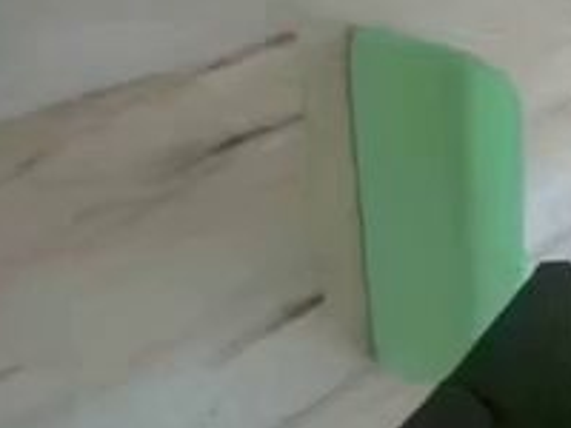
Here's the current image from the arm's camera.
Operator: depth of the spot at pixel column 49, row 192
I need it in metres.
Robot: approx. 0.100m
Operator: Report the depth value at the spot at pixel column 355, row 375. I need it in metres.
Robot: approx. 0.139m
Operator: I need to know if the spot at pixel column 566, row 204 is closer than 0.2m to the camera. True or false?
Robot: true
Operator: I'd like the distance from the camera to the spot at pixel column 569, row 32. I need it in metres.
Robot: approx. 0.148m
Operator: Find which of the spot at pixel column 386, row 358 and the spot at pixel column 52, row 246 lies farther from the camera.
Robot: the spot at pixel column 386, row 358
